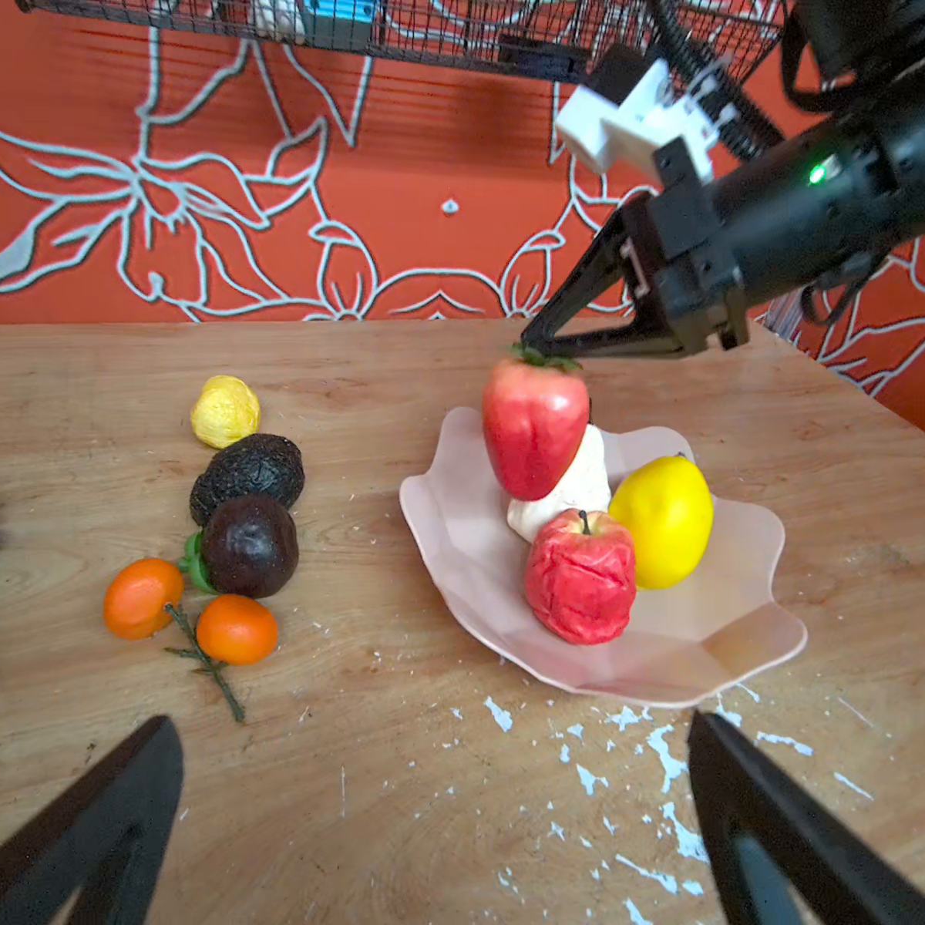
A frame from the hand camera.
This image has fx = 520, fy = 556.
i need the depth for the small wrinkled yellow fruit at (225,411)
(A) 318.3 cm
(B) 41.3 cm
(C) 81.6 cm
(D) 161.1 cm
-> (B)
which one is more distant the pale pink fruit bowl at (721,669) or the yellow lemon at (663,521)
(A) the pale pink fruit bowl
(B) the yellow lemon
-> (B)
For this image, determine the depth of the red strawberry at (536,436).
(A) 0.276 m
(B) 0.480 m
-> (A)
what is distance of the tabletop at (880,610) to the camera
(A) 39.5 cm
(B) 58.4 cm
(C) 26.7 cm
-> (A)
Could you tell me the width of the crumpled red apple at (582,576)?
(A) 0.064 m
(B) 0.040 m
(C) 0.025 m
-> (A)
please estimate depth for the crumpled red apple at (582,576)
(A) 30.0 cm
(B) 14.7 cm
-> (A)
